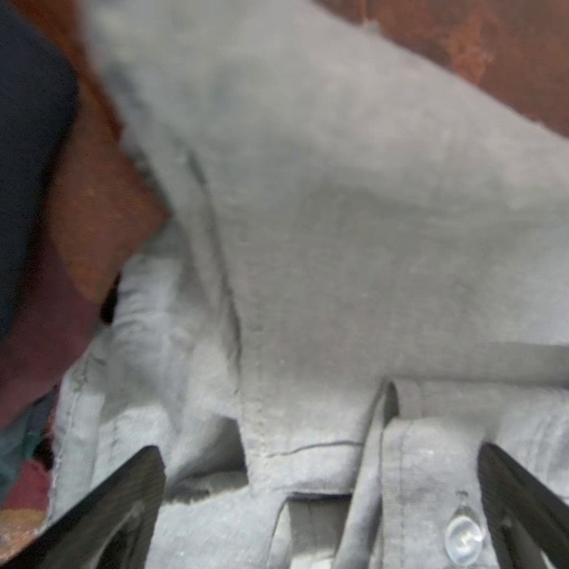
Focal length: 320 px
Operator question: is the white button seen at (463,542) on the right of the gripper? Yes
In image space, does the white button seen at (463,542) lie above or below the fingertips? Below
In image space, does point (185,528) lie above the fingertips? No
